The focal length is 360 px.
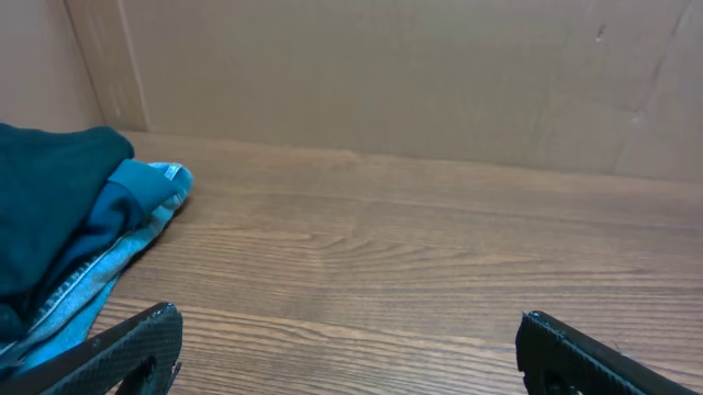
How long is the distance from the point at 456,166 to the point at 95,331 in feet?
1.69

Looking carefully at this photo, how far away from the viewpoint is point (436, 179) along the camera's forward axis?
54.5cm

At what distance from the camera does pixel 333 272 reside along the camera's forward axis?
35.5 cm

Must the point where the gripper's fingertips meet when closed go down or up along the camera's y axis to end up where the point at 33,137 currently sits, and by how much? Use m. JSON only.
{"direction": "up", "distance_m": 0.083}

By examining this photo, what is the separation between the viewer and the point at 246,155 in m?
0.58

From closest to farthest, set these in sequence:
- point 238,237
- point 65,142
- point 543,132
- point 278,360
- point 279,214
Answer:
point 278,360 < point 65,142 < point 238,237 < point 279,214 < point 543,132

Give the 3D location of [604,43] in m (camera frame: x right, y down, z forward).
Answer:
(0.364, -0.224, 0.510)

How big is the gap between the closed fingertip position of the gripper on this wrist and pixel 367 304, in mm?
235

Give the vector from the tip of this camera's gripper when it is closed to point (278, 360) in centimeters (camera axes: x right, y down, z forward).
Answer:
(-5.5, 8.9, 17.3)

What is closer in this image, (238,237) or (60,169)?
(60,169)

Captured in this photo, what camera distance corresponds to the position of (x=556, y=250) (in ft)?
1.33

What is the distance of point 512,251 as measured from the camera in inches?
15.73

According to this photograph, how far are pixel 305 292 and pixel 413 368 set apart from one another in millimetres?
116

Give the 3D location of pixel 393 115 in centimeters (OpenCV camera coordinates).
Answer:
(6.8, -13.5, 58.7)

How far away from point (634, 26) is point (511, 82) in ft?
0.57

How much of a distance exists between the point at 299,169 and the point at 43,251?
340mm

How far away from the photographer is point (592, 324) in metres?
0.32

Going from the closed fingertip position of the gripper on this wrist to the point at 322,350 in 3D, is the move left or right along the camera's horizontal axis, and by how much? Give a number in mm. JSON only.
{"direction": "left", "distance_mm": 23}

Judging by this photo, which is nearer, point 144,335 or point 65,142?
point 144,335

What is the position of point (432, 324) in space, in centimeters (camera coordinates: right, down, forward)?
(6.8, 10.9, 30.6)

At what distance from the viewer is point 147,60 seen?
0.58m

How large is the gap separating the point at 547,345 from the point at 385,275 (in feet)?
0.91

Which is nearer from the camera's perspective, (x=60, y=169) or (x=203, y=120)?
(x=60, y=169)

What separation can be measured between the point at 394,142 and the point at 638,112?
1.246ft

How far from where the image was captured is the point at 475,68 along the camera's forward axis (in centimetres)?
54.1

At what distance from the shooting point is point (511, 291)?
0.35 metres

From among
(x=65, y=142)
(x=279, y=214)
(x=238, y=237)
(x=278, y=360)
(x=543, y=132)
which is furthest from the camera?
(x=543, y=132)
